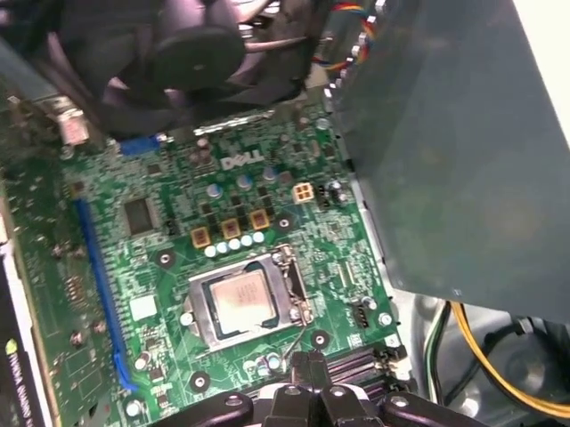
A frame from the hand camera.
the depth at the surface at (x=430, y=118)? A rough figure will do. About 0.14 m
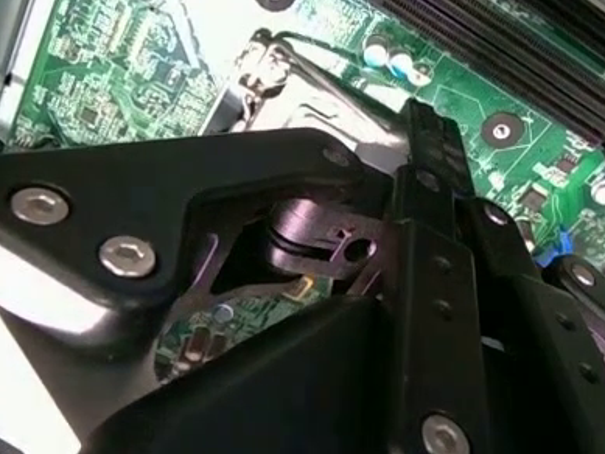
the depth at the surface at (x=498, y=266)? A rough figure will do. About 0.11 m
